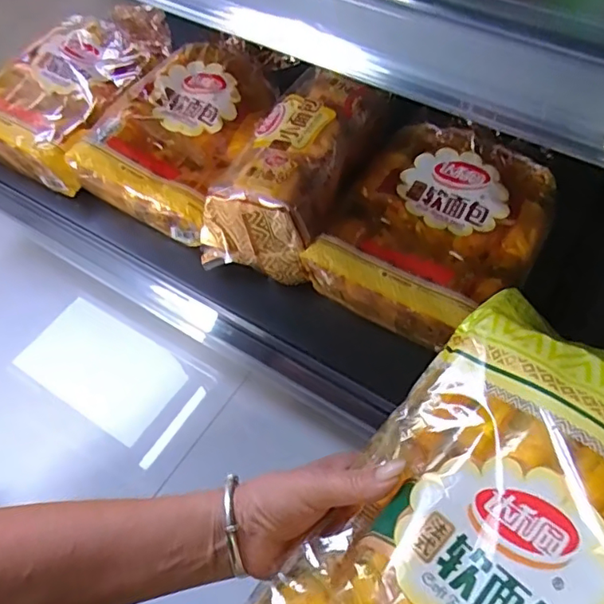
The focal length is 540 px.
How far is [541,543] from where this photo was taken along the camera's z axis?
26.7 cm

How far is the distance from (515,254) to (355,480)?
27.8 centimetres

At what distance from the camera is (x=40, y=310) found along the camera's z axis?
0.720 metres

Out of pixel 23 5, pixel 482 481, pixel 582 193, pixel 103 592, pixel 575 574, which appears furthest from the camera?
pixel 23 5

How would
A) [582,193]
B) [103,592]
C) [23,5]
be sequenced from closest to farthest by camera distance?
[103,592] → [582,193] → [23,5]

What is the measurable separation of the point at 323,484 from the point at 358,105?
0.384 metres

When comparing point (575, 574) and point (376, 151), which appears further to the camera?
point (376, 151)

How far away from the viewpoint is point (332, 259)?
20.03 inches

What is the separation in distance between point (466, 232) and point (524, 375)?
215 millimetres

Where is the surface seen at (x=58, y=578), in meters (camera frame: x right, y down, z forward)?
(-0.147, 0.167, 0.329)

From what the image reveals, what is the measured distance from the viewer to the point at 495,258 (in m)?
0.507

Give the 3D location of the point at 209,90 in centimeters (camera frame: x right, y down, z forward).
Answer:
(-10.0, -22.9, 58.7)

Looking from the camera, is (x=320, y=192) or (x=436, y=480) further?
(x=320, y=192)

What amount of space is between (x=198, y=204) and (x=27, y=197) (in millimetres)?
256

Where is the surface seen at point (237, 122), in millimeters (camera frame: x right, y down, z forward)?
(-71, -198, 597)

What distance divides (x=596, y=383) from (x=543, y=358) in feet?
0.104

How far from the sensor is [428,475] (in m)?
0.323

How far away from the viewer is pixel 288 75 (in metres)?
0.646

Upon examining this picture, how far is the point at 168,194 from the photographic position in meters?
0.553

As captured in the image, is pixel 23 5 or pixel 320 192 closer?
pixel 320 192

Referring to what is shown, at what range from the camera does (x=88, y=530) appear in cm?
34.3

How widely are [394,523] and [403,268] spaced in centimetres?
25.4

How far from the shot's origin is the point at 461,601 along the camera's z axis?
277 millimetres
